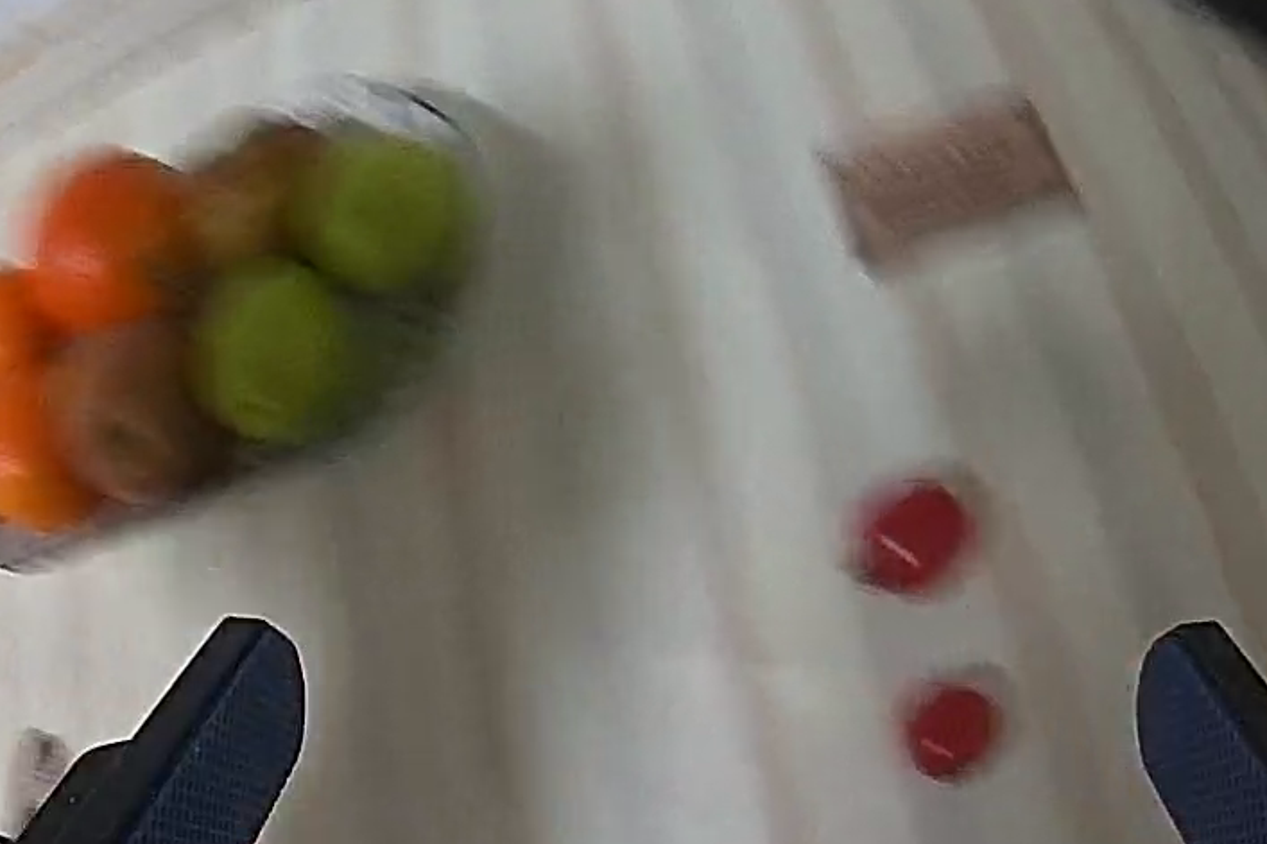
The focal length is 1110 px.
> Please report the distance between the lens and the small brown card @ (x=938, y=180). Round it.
Approximately 35 cm.
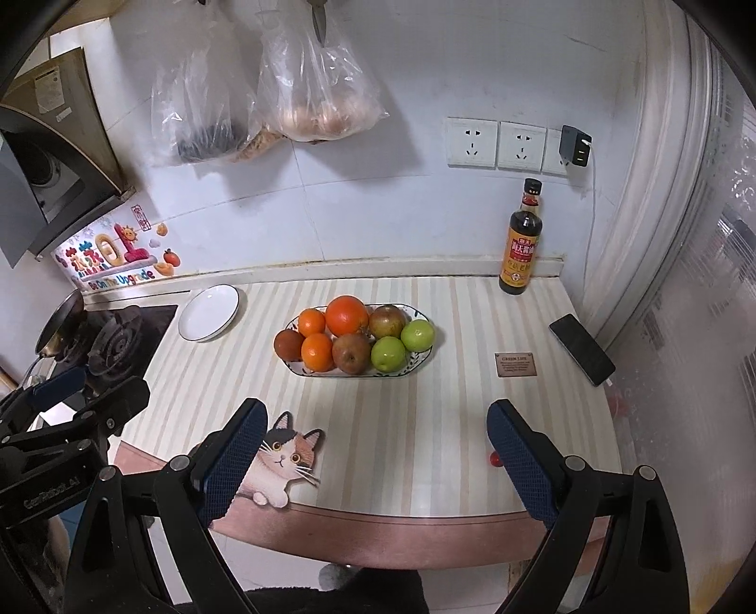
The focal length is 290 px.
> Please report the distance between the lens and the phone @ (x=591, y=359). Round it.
Approximately 44 cm.
